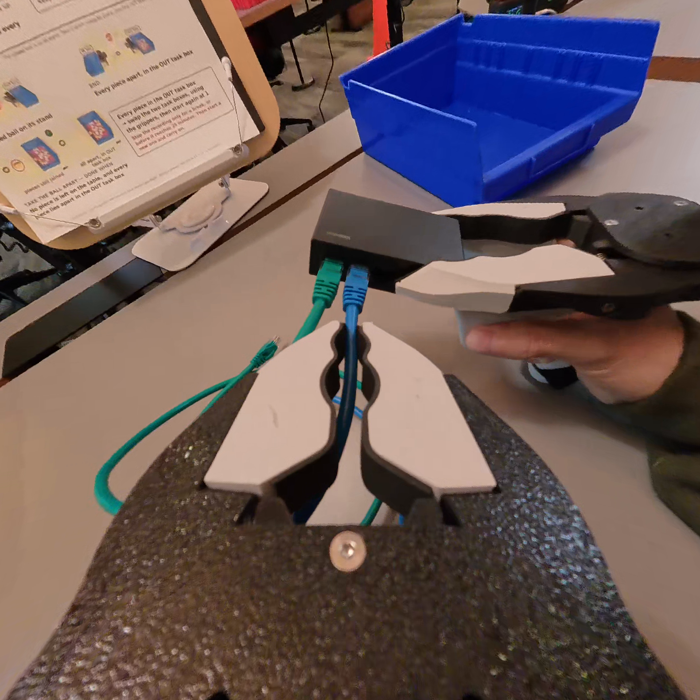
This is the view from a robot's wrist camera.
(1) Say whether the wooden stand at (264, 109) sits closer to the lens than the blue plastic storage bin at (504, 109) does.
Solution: Yes.
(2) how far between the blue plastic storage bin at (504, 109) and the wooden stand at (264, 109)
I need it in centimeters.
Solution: 34.9 centimeters.
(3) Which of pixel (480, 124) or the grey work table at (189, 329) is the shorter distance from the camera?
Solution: The grey work table at (189, 329).
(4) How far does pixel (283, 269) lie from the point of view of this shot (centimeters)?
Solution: 38.7 centimeters.
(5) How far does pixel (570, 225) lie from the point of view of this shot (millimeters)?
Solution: 167 millimeters.
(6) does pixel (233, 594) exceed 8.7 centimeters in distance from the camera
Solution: No.
